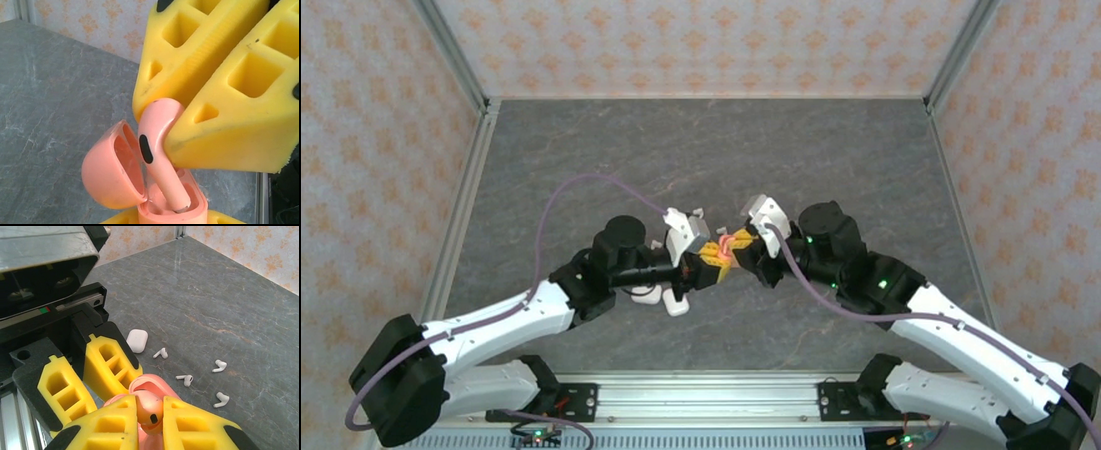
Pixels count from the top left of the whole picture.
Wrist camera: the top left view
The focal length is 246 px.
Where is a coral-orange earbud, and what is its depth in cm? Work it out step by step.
Pixel: (158, 145)
Edge pixels: (158, 100), (167, 200)
Size in pixels = √((167 - 158)² + (200 - 100)²) = 100 px
Physical size ≈ 2.8 cm
Depth = focal length · physical size / size in pixels = 246 · 2.8 / 100 = 6.9 cm
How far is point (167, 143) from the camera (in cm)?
6.5
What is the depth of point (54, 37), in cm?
64.7
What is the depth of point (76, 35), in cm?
71.6
